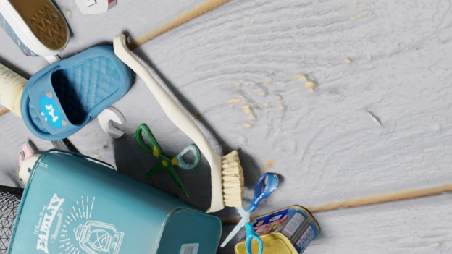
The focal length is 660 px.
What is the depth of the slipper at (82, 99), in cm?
93.1
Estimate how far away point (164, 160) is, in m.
0.934
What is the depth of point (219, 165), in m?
0.821
